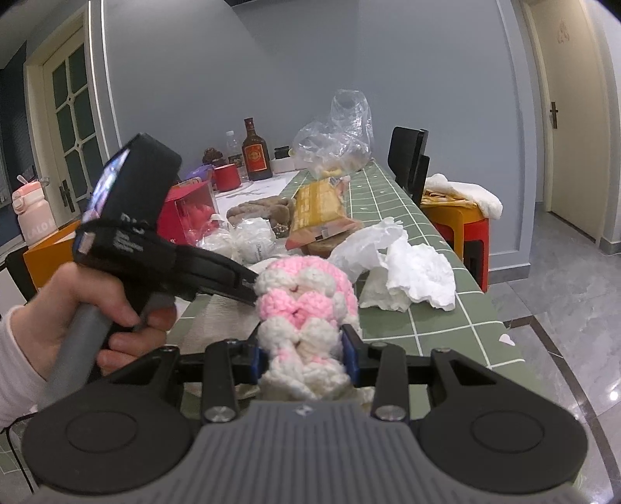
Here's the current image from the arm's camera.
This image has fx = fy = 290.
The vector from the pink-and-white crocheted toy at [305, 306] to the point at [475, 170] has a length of fifty-five inches.
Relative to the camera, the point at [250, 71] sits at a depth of forty-two inches.
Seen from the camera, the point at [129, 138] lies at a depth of forty-nine inches.
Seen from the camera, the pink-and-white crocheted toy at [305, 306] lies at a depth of five inches.
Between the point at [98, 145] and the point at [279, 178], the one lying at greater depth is the point at [98, 145].
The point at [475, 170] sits forty-six inches from the camera.
